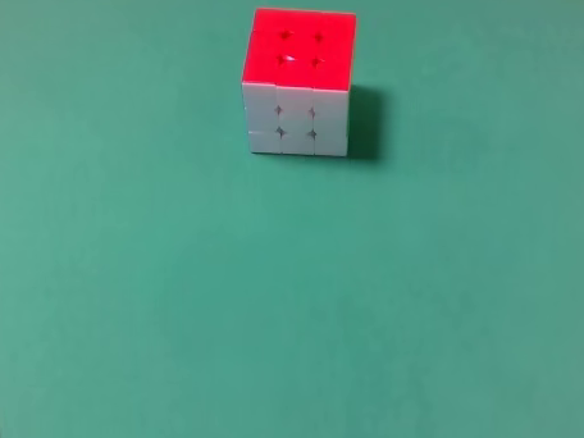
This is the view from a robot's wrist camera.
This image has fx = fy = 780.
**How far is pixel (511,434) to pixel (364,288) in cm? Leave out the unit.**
9.7

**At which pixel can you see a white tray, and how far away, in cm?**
Not in view

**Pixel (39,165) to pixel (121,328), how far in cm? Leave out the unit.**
11.9

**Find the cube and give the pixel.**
(300,82)

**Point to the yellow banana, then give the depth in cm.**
Can't see any yellow banana

